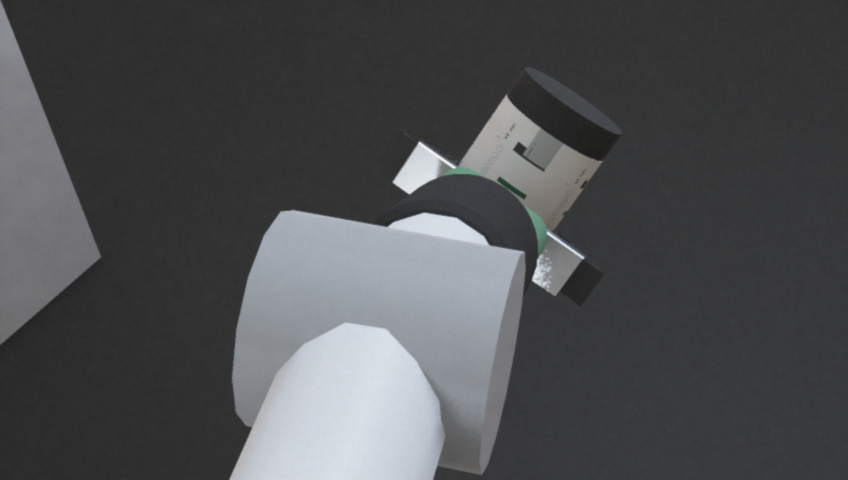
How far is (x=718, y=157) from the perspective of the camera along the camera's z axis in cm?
180.5

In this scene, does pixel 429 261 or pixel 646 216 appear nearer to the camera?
pixel 429 261

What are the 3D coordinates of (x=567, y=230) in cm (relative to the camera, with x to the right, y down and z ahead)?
(19.0, -1.3, 173.9)

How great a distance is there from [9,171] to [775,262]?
0.954 m

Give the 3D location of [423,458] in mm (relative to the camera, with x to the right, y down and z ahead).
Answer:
(0, 57, 343)

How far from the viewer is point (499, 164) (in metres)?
0.597

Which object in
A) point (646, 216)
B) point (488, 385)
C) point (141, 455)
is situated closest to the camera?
point (488, 385)

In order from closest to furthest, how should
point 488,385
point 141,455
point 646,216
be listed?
point 488,385, point 141,455, point 646,216

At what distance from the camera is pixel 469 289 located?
0.361 m

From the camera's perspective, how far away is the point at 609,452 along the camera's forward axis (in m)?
1.548

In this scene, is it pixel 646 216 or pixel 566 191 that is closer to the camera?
pixel 566 191

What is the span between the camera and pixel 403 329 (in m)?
0.357

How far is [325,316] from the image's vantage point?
36.1 cm

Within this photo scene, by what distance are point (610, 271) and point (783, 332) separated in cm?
22.8

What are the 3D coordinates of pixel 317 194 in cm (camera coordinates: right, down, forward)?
(-14.5, -6.2, 178.6)

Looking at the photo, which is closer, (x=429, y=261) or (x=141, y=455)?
(x=429, y=261)

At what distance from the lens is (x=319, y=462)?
1.056 ft

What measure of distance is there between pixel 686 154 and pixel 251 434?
1.529 m

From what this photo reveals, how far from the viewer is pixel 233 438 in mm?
1572

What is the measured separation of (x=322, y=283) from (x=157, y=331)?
1.341 meters

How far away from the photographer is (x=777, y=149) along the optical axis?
1811 millimetres

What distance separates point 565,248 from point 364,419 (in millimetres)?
253

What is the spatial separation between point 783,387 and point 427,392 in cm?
132.0
